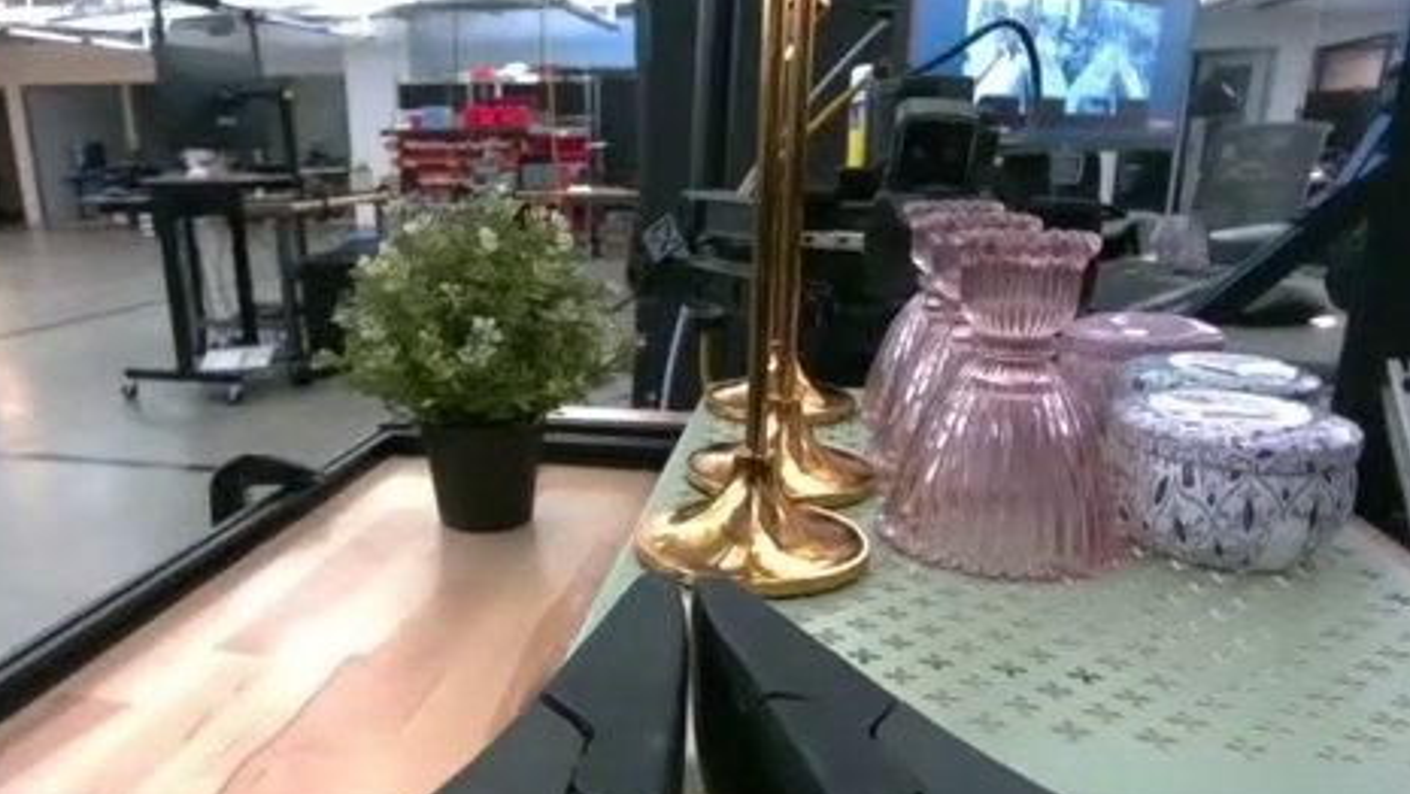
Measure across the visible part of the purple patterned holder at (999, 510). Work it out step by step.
Actual span ≈ 9.8 cm
Edges: (986, 234), (999, 573)
Span in pixels = √((999 − 986)² + (573 − 234)²) = 339 px
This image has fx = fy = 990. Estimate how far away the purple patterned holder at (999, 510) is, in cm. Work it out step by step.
Distance from the camera = focal length × actual span / span in pixels = 990 × 9.8 / 339 = 28.6 cm
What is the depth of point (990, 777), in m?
0.063
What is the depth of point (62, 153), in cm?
503.3
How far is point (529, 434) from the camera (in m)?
0.631
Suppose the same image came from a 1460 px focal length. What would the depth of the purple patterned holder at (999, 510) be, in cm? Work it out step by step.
Distance from the camera = focal length × actual span / span in pixels = 1460 × 9.8 / 339 = 42.2 cm
